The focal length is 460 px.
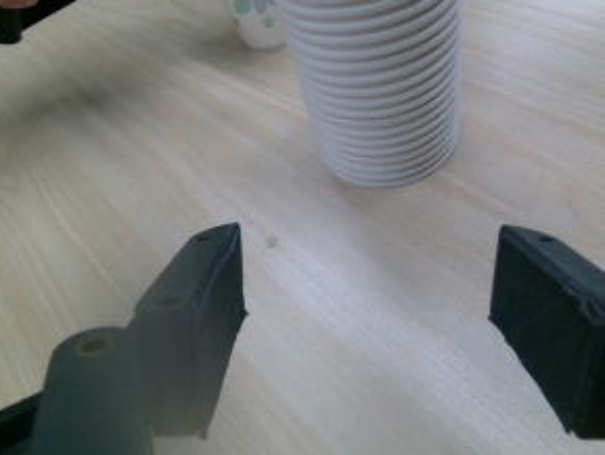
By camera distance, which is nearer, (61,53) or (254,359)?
(254,359)

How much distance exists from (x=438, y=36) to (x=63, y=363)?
6.18 inches

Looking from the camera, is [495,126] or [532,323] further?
[495,126]

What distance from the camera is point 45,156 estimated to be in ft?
1.011

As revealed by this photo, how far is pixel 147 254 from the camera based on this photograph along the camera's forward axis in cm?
23.0

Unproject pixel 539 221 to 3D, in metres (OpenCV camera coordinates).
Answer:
(0.099, -0.003, 0.184)

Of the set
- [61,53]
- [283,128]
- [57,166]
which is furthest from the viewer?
[61,53]

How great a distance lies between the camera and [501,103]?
0.230 metres

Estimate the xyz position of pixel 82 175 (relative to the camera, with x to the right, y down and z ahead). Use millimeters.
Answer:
(-133, -32, 284)

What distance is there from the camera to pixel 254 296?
0.198 metres

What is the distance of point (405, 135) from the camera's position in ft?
0.626

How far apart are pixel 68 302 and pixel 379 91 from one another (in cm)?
17.5

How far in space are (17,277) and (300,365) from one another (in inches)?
6.50

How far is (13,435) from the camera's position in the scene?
0.063m

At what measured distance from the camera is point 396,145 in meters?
0.195

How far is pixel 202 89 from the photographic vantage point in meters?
0.309

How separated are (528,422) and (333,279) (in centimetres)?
8.8

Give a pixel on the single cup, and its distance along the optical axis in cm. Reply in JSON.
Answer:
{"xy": [248, 9], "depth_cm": 29.3}
